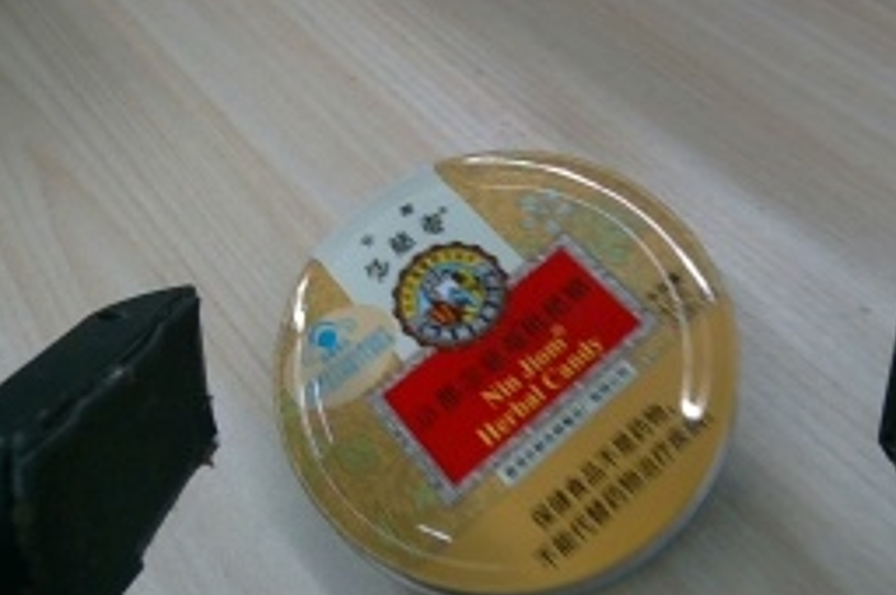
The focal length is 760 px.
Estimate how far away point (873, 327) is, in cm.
13.0
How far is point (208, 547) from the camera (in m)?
0.13
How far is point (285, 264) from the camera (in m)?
0.15
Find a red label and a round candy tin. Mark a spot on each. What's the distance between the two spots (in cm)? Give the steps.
Red label: pixel (467, 400), depth ≈ 11.2 cm
Round candy tin: pixel (509, 365), depth ≈ 11.3 cm
Offset across the image ≈ 0.8 cm
Depth offset = 11.3 - 11.2 = 0.1 cm
Total distance = √(offset across the image² + depth offset²) = √(0.8² + 0.1²) = 0.8 cm
